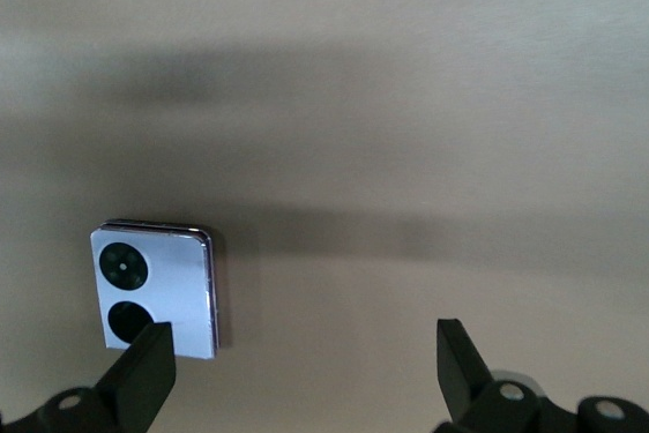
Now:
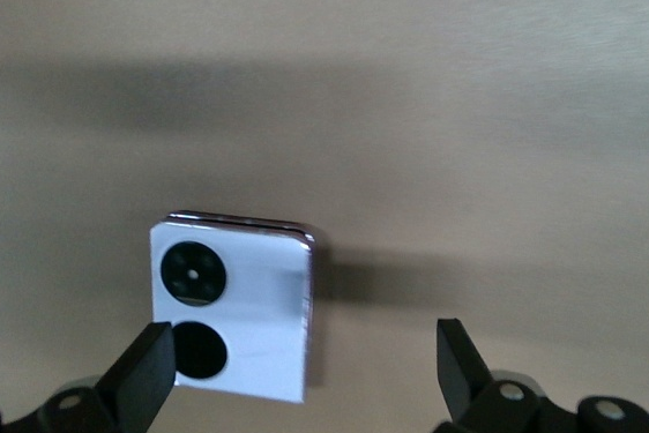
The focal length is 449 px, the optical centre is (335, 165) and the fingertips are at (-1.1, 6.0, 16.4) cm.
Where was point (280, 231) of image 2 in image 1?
[184, 233]
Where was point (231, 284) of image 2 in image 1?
[152, 273]
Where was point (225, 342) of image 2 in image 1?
[151, 315]
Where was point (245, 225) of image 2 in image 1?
[159, 229]
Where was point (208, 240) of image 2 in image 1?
[132, 241]
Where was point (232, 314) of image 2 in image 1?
[154, 295]
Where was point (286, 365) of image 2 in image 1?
[198, 331]
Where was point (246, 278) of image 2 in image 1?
[162, 268]
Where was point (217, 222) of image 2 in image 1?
[139, 227]
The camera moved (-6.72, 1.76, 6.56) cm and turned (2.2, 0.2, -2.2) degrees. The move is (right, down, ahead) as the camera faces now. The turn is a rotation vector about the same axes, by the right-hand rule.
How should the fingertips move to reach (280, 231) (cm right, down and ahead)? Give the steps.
Same point in image 1: (184, 233)
Lens distortion: small
Corrected for the turn = (184, 233) rotated by (-2.2, -0.2, 2.2) degrees = (178, 245)
Disparity in x = 178 - 280 = -102 px
Pixels from centre = 178 - 335 = -157 px
Depth = (focal length * move right - pixels from centre * move ahead) / disparity = (449 * (-6.72) - (-157) * 6.56) / (-102) = (-3017.28 - (-1029.92)) / (-102) = -1987.36 / (-102) = 19.5 cm
Right of the camera = (x - centre x) * depth / focal length = (280 - 335) * 19.5 / 449 = -2.4 cm
Down from the camera = (y - centre y) * depth / focal length = (231 - 165) * 19.5 / 449 = 2.9 cm
From the fingertips = (right, down, depth) - fingertips = (-2.4, 2.9, 19.5) - (-1.1, 6.0, 16.4) = (-1.3, -3.1, 3.1) cm
Would closing now pinch that exact spot? no
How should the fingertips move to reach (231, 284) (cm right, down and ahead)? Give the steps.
Same point in image 1: (152, 273)
Lens distortion: small
Corrected for the turn = (152, 273) rotated by (-2.2, -0.2, 2.2) degrees = (144, 284)
Disparity in x = 144 - 231 = -87 px
Pixels from centre = 144 - 335 = -191 px
Depth = (focal length * move right - pixels from centre * move ahead) / disparity = (449 * (-6.72) - (-191) * 6.56) / (-87) = (-3017.28 - (-1252.96)) / (-87) = -1764.32 / (-87) = 20.3 cm
Right of the camera = (x - centre x) * depth / focal length = (231 - 335) * 20.3 / 449 = -4.7 cm
Down from the camera = (y - centre y) * depth / focal length = (284 - 165) * 20.3 / 449 = 5.4 cm
From the fingertips = (right, down, depth) - fingertips = (-4.7, 5.4, 20.3) - (-1.1, 6.0, 16.4) = (-3.6, -0.6, 3.9) cm
Would closing now pinch that exact spot? no
